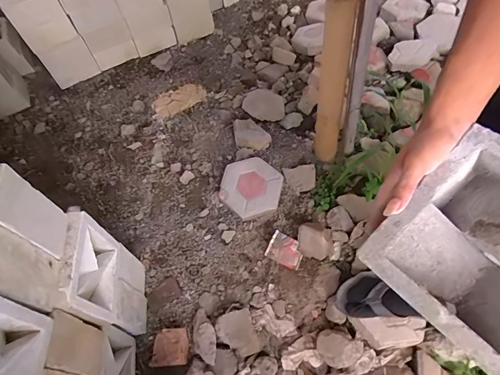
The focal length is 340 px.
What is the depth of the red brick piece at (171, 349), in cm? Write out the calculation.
Edges: (153, 347), (189, 347)
Real size ≈ 10.0 cm
Size in pixels = 189 - 153 = 36 px
Depth = focal length * real size / size in pixels = 340 * 10.0 / 36 = 94.4 cm
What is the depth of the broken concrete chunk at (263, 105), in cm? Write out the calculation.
Edges: (241, 105), (284, 105)
Real size ≈ 17.6 cm
Size in pixels = 284 - 241 = 43 px
Depth = focal length * real size / size in pixels = 340 * 17.6 / 43 = 139.2 cm
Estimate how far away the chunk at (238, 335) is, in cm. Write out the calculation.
Edges: (229, 312), (245, 357)
Real size ≈ 13.1 cm
Size in pixels = sqrt((245 - 229)^2 + (357 - 312)^2) = 48 px
Depth = focal length * real size / size in pixels = 340 * 13.1 / 48 = 92.8 cm
